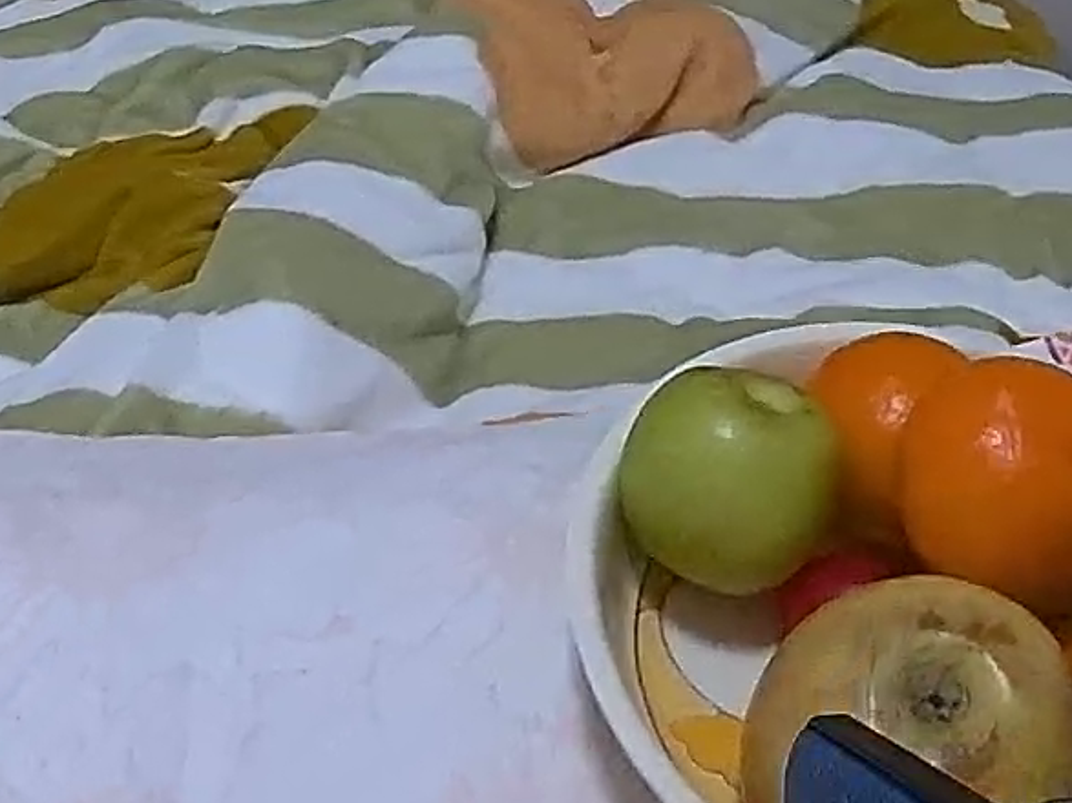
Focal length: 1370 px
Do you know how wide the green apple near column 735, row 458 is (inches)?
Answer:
Looks like 1.9 inches.
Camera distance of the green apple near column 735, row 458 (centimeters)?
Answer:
It's roughly 29.3 centimeters from the lens.
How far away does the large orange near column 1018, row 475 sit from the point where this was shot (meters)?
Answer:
Roughly 0.261 meters from the viewpoint.
